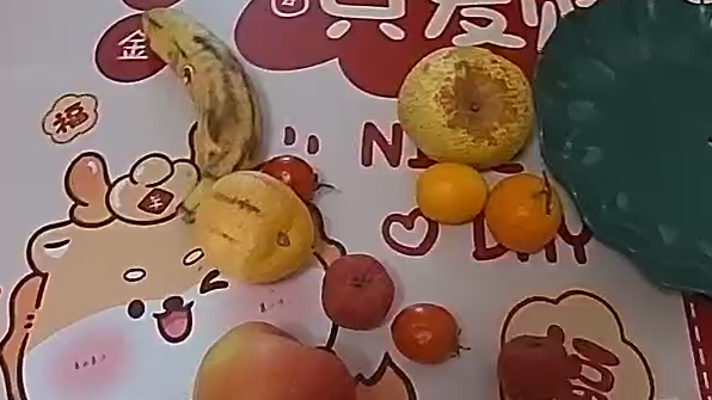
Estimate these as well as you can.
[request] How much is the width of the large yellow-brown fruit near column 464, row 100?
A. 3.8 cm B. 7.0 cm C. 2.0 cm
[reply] B
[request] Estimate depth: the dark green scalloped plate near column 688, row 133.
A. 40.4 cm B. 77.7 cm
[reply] A
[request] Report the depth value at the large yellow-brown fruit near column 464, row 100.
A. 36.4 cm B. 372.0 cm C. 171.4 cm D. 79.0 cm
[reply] A
